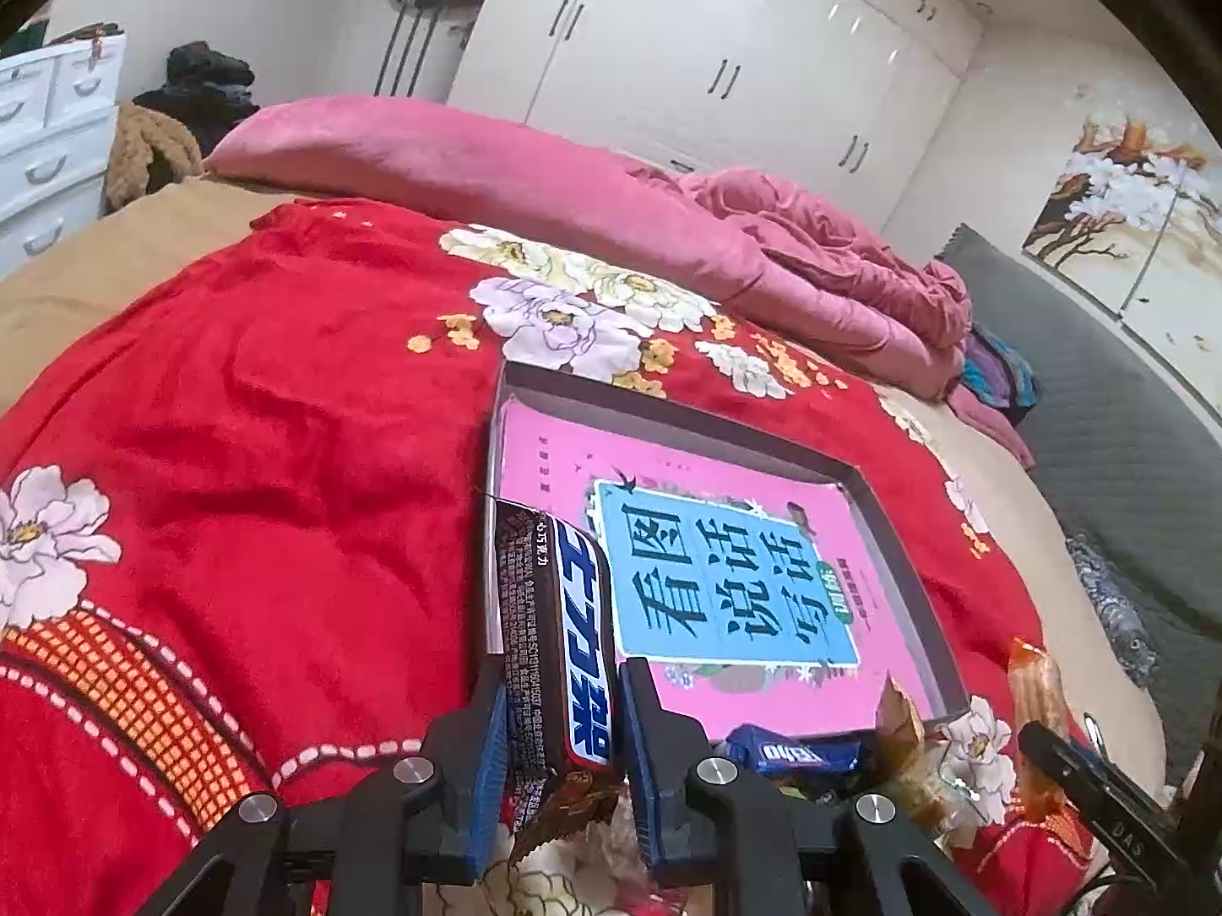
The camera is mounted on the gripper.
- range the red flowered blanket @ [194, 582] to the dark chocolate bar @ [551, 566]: 15.8cm.
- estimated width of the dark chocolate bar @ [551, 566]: 2.4cm.
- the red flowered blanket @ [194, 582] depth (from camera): 17.0cm.
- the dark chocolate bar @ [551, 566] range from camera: 11.5cm.
